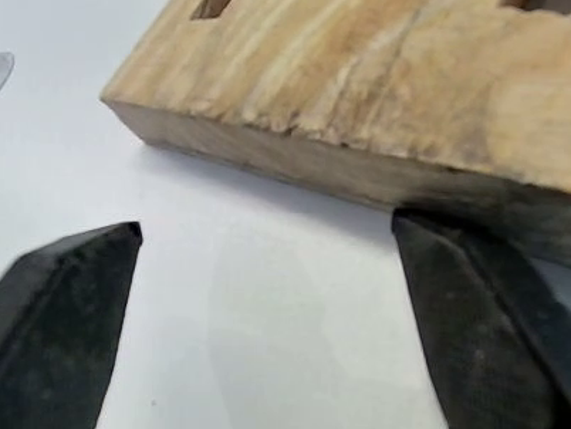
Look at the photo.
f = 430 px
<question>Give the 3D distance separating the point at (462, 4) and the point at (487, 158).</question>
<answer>about 0.036 meters</answer>
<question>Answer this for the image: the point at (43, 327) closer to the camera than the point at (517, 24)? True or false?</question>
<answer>true</answer>
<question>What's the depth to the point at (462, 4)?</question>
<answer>about 0.089 meters</answer>
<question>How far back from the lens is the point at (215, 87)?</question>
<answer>about 0.118 meters</answer>
